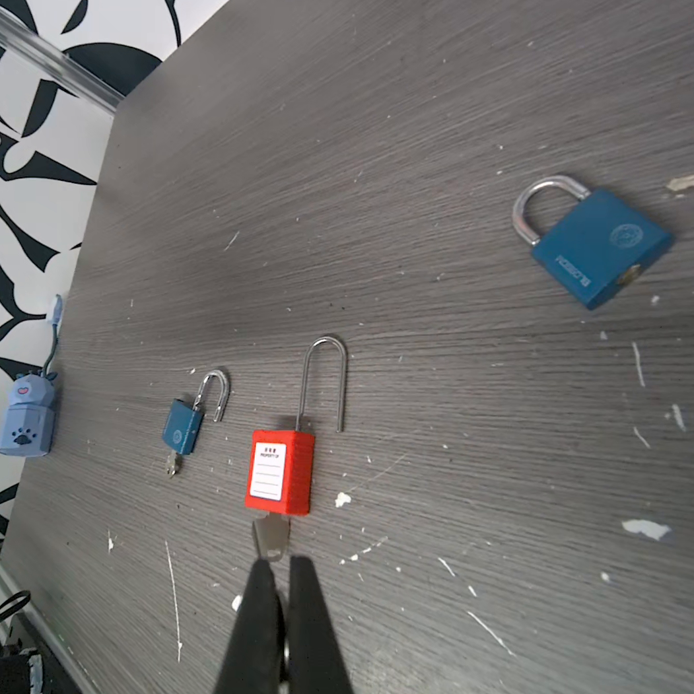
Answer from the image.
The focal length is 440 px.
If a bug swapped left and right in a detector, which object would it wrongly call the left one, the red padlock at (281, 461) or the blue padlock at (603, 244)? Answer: the blue padlock
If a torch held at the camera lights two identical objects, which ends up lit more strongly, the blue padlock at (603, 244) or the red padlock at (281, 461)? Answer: the blue padlock
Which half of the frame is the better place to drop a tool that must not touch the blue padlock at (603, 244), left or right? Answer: left
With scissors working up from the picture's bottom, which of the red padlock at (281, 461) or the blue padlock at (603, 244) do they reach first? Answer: the red padlock
